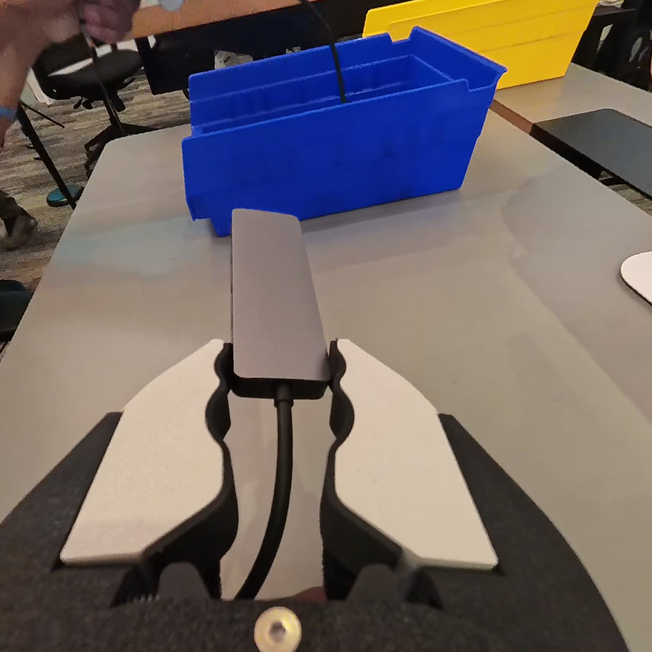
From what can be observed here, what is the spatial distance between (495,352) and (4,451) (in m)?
0.35

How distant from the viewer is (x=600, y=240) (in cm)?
36.0

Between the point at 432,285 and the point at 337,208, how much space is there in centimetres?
14.8

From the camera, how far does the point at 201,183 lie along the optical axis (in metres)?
0.36

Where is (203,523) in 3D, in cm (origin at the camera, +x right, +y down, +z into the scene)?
(-2.2, 3.5, 6.1)

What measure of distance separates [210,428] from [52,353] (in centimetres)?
30.0

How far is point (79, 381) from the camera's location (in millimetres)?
275

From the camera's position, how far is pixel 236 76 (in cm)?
49.2

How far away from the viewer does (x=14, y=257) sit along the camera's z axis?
1894mm

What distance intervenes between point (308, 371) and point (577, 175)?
0.44 meters

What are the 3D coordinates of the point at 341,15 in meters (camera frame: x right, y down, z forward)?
(0.017, -0.498, 0.692)

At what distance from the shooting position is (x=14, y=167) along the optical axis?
9.444ft

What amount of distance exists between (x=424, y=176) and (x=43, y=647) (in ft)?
1.46

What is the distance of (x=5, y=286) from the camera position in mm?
1573

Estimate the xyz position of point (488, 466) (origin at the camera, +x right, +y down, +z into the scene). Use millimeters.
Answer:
(34, 30, 80)

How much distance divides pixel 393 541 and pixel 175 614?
0.04 m

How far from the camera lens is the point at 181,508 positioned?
63mm

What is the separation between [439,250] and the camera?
367 mm
